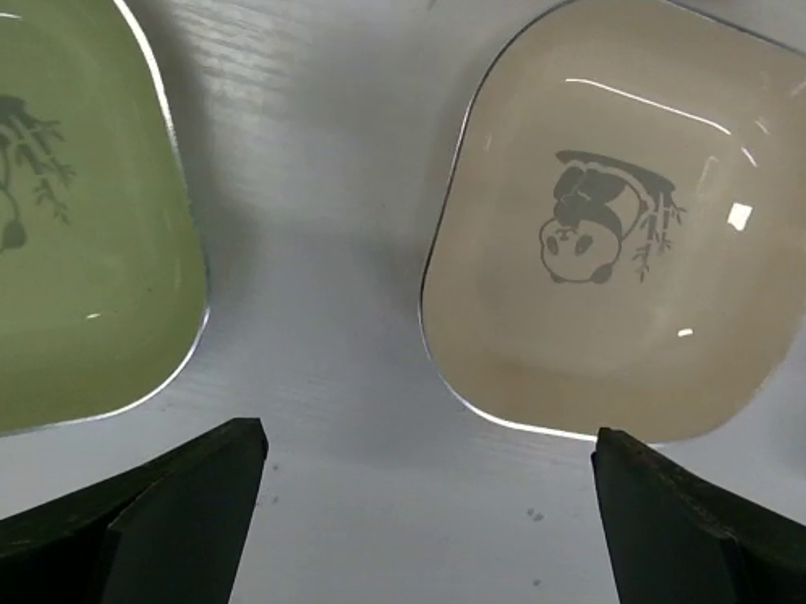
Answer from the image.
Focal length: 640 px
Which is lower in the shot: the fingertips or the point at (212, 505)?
the point at (212, 505)
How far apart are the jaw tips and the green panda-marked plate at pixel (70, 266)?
14.7cm
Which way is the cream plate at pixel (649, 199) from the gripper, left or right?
right
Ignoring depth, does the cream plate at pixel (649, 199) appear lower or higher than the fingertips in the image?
higher
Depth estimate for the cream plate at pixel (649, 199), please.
24.3cm
